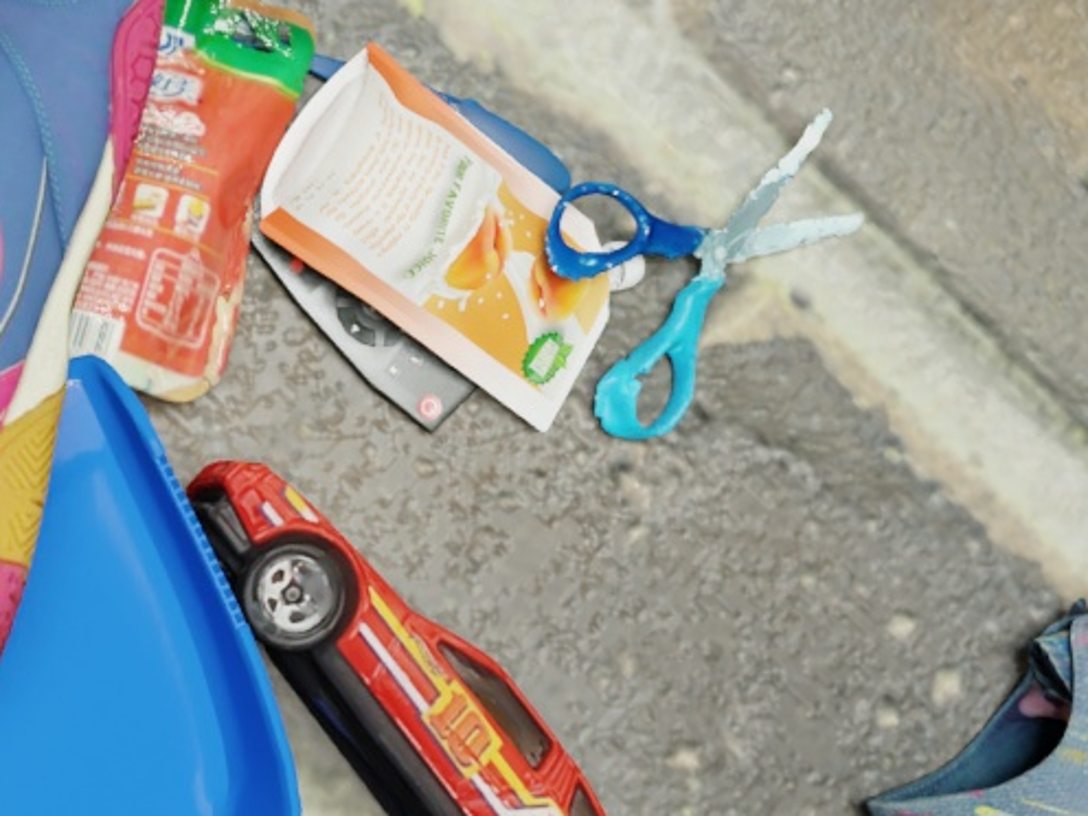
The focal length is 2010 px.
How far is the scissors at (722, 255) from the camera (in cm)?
64.0
